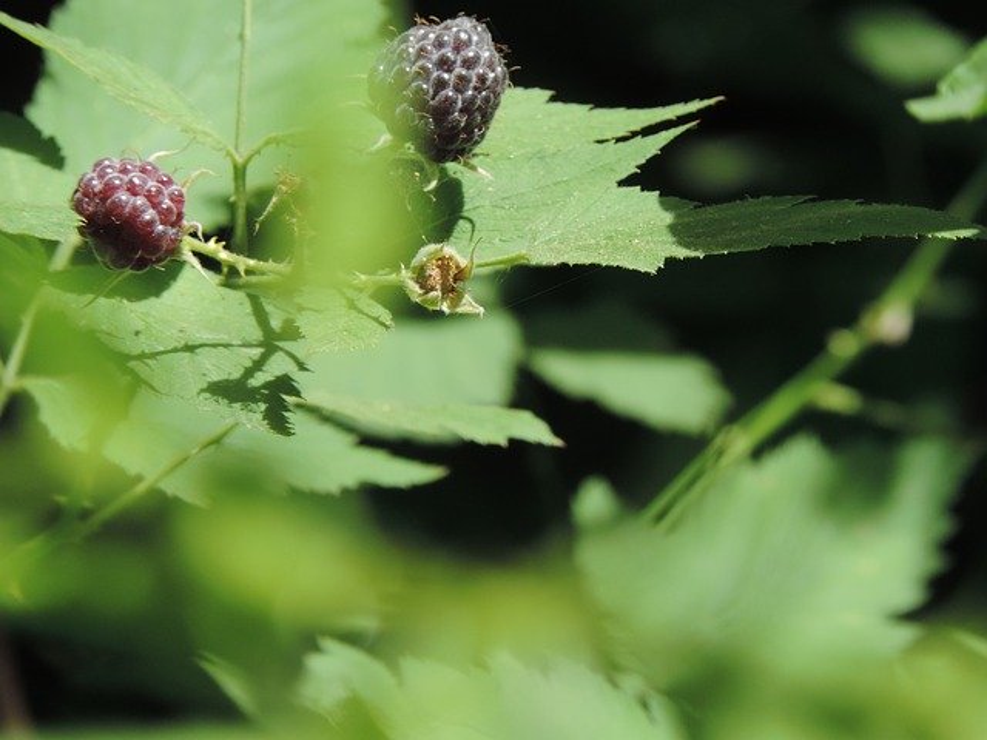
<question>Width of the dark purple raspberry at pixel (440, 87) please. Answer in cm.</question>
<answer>about 1.3cm</answer>
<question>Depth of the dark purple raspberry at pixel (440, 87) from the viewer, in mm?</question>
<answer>about 200mm</answer>
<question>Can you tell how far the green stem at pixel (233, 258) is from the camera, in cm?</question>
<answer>about 19.8cm</answer>
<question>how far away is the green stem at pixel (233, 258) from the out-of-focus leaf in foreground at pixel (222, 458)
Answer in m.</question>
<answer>about 0.040m</answer>
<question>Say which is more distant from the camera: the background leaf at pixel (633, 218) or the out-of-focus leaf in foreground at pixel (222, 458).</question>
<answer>the out-of-focus leaf in foreground</answer>
